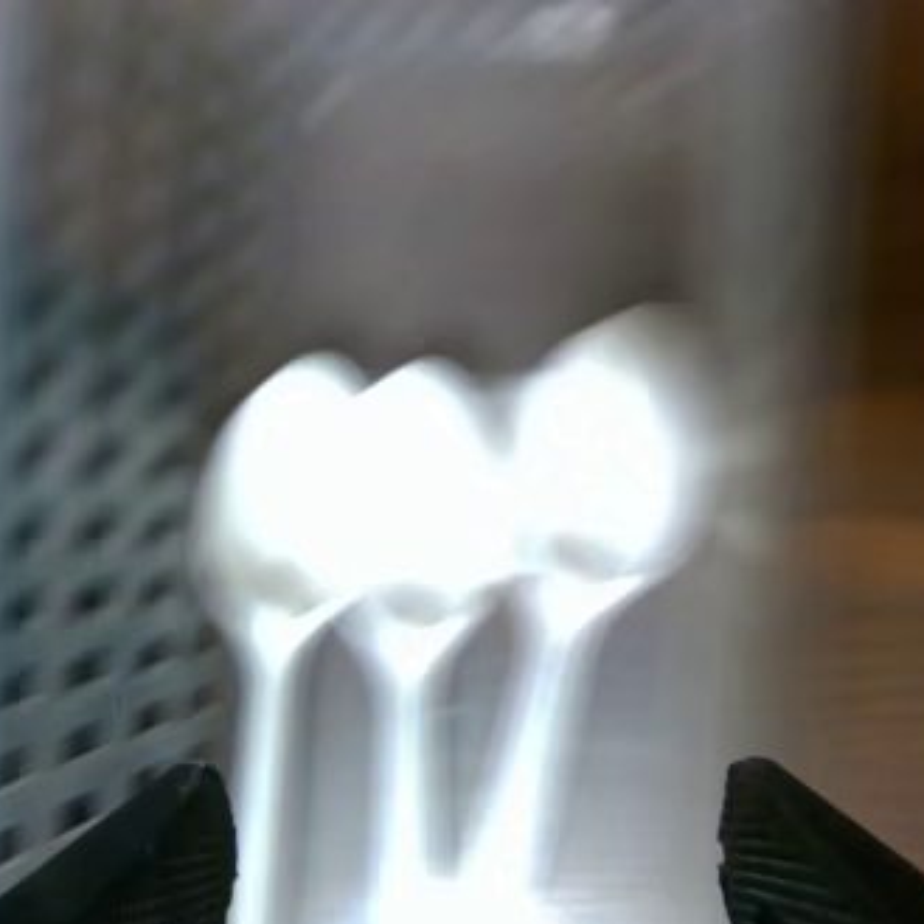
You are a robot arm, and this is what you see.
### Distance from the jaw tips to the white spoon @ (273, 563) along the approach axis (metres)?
about 0.113 metres

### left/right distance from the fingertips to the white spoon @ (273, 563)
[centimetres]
left: 4.4 centimetres

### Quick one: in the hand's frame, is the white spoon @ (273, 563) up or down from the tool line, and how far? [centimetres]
down: 2.9 centimetres

